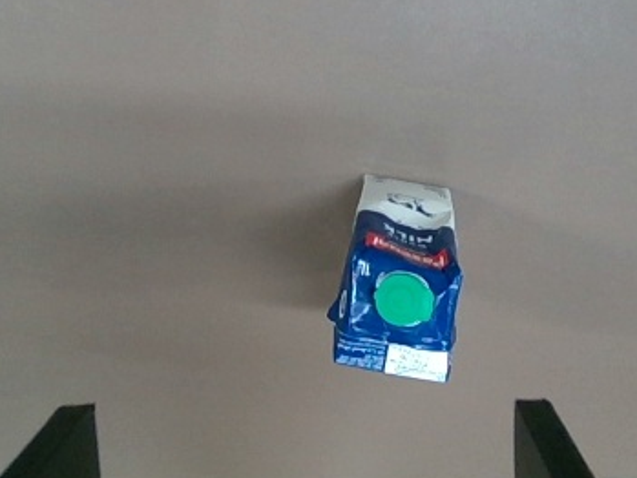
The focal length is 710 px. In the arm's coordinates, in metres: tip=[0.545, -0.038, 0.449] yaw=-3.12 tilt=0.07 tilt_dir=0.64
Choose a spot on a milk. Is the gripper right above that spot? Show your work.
Milk: at (395, 300)
Going straight down, the gripper lands at: (364, 143)
Error right in the image: about 0.024 m
Error up in the image: about -0.066 m
Image right, in the arm's axes = (cos(yaw), sin(yaw)) = (cos(-3.12), sin(-3.12)) = (-1.000, -0.022)
Image up, in the arm's axes = (-sin(yaw), cos(yaw)) = (0.022, -1.000)
Move = error right * image right + error up * image up = 0.024 * (-1.000, -0.022) + (-0.066) * (0.022, -1.000) = (-0.025, 0.065) m
New position = tip + move = (0.545, -0.038) + (-0.025, 0.065) = (0.520, 0.027) m
Length of the move = sqrt((-0.025)^2 + 0.065^2) = 0.070 m
Lined up (within 0.02 m)? 0.070 >= 0.02, so no
